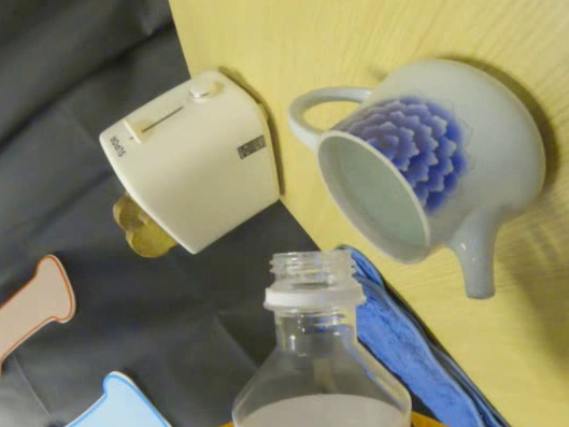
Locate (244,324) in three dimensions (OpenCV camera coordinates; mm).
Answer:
(-60, 179, 469)

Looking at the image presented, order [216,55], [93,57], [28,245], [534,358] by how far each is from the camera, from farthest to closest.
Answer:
[28,245] → [93,57] → [216,55] → [534,358]

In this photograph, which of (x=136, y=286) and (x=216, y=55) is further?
(x=136, y=286)

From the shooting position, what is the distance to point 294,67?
22.5 cm

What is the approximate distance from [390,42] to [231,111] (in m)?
0.20

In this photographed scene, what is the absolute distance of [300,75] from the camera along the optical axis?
0.739ft

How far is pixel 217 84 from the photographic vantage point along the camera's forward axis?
1.029 ft

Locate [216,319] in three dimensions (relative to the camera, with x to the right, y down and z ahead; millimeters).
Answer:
(-102, 172, 471)

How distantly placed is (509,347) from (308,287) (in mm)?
205

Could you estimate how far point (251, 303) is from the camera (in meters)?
0.48

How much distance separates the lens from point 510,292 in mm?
172

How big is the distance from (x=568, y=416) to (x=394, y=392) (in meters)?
0.23

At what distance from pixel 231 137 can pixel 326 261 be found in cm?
24.4

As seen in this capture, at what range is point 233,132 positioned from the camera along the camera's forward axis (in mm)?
317

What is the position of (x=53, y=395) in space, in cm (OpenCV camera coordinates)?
(-42.1, 32.8, 42.0)

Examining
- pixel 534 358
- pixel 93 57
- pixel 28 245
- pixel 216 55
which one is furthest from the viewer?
pixel 28 245

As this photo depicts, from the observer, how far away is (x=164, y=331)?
1.514ft

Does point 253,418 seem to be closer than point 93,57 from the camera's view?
Yes

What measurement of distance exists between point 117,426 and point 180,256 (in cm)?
33.2

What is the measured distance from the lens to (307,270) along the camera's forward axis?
10.8 cm

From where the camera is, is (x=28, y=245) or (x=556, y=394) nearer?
(x=556, y=394)

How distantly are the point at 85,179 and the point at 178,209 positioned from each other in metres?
0.35

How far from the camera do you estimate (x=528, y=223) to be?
134 millimetres
